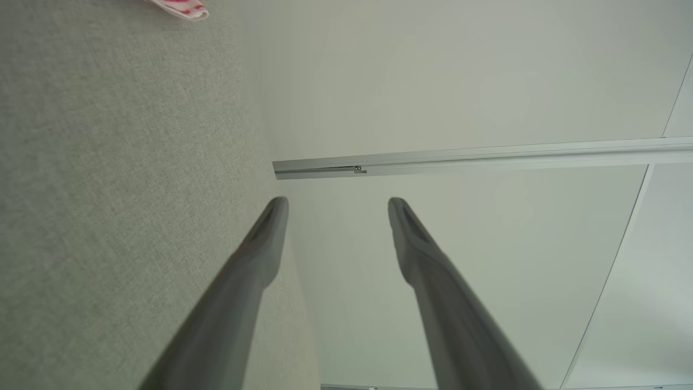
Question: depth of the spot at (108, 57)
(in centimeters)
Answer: I'd estimate 14.8 cm.

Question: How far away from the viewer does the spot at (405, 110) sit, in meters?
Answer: Its depth is about 0.657 m.

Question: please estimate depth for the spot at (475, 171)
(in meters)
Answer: Looks like 0.726 m.

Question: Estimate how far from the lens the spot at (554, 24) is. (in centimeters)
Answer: Looks like 56.5 cm.

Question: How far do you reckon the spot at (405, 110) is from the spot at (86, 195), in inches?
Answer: Somewhere around 24.6 in.

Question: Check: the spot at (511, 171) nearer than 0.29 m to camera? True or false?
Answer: False.

